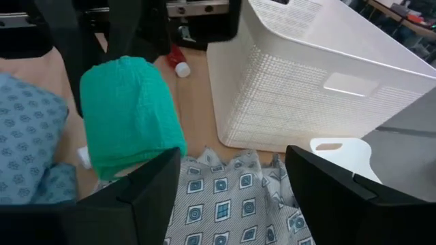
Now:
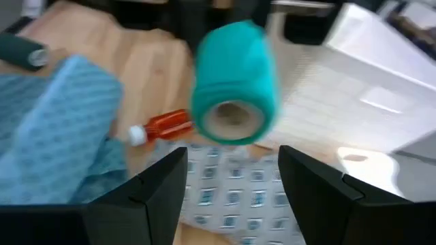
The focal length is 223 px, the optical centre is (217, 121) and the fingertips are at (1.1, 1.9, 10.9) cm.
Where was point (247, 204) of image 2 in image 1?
[211, 219]
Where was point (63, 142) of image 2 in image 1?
out of view
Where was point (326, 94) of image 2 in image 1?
[285, 86]
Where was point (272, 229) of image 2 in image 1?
[241, 241]
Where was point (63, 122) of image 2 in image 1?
out of view
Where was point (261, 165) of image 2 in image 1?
[225, 172]
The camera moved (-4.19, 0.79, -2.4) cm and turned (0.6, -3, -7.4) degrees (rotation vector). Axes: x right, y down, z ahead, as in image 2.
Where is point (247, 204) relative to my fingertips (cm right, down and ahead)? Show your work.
Same point in image 1: (211, 219)
Lens distortion: small
Without the rotation = (211, 219) rotated by (-0.6, 3, 7.4) degrees = (210, 221)
Shift in x = 210 - 247 = -37 px
Pixels from centre = 210 - 217 = -7 px
Depth = (focal length · move right - pixels from centre · move ahead) / shift = (223 · (-4.19) - (-7) · (-2.4)) / (-37) = (-934.37 - 16.8) / (-37) = -951.17 / (-37) = 25.7 cm
Right of the camera = (x - centre x) · depth / focal length = (247 - 217) · 25.7 / 223 = 3.5 cm
Down from the camera = (y - centre y) · depth / focal length = (204 - 121) · 25.7 / 223 = 9.6 cm
From the fingertips = (right, down, depth) - fingertips = (3.5, 9.6, 25.7) - (1.1, 1.9, 10.9) = (2.4, 7.7, 14.8) cm
If I closed now, would that point be between the fingertips? no
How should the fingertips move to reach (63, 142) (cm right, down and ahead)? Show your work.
Same point in image 1: out of view, so can't triangulate
Depth by eye ≈ 23.4 cm
Right of the camera = (x - centre x) · depth / focal length = (63 - 217) · 23.4 / 223 = -16.2 cm
Down from the camera = (y - centre y) · depth / focal length = (142 - 121) · 23.4 / 223 = 2.2 cm
From the fingertips = (right, down, depth) - fingertips = (-16.2, 2.2, 23.4) - (1.1, 1.9, 10.9) = (-17.3, 0.3, 12.5) cm
If I closed now, would that point be between the fingertips? no
